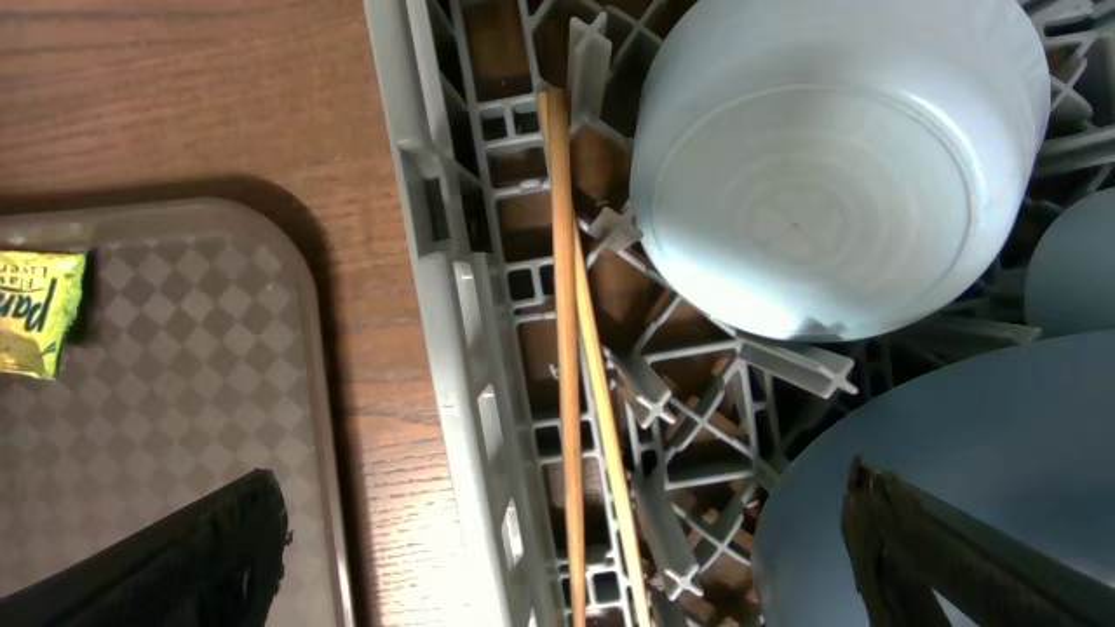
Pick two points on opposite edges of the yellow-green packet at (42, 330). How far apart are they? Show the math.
Actual span: about 5.6 cm
Edge pixels: (42, 253), (42, 378)
Span in the image = 378 - 253 = 125 px
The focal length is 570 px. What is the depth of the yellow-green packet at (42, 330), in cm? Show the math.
Depth = focal length * actual span / span in the image = 570 * 5.6 / 125 = 25.5 cm
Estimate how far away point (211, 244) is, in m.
0.252
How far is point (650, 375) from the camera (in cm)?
21.7
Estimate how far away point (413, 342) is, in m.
0.256
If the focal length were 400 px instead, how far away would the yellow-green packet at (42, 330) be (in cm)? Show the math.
Depth = focal length * actual span / span in the image = 400 * 5.6 / 125 = 17.9 cm
